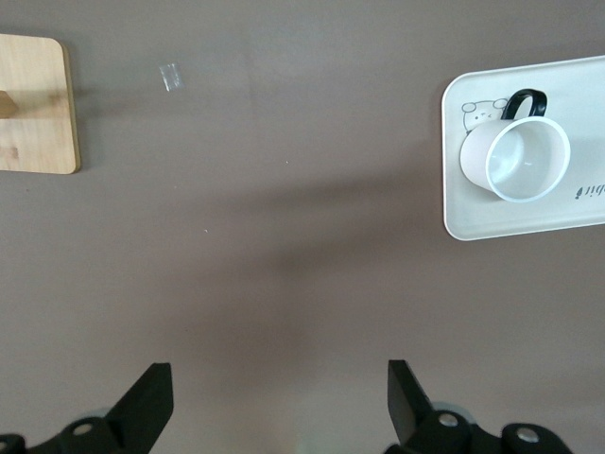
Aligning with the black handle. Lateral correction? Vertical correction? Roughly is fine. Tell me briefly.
That's 268 millimeters to the right and 187 millimeters up.
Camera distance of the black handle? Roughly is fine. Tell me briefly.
Close to 402 millimeters.
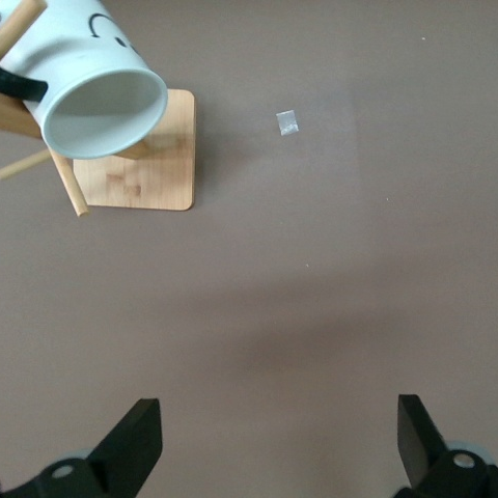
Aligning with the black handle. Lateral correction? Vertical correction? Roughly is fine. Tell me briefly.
That's 158 millimeters to the left and 153 millimeters up.
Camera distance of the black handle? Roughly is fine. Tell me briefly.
Close to 237 millimeters.
